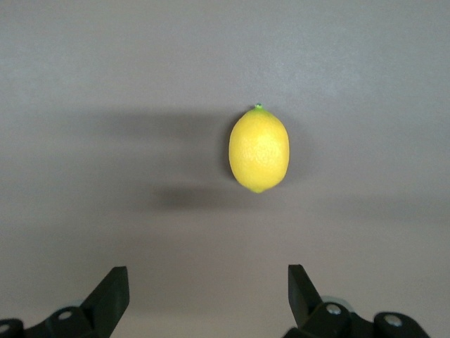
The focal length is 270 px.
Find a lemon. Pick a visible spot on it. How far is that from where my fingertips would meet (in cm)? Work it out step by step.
Where the fingertips would meet: at (208, 269), depth ≈ 16.4 cm
Lemon: at (258, 149), depth ≈ 26.1 cm
Ahead = object depth - fingertip depth = 26.1 - 16.4 = 9.7 cm
Right of the fingertips ≈ 4.1 cm
Down from the fingertips ≈ -7.9 cm
Distance = √(ahead² + right² + down²) = √(9.7² + 4.1² + (-7.9)²) = 13.2 cm
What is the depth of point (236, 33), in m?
0.289
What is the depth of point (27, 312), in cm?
40.5
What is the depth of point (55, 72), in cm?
31.1
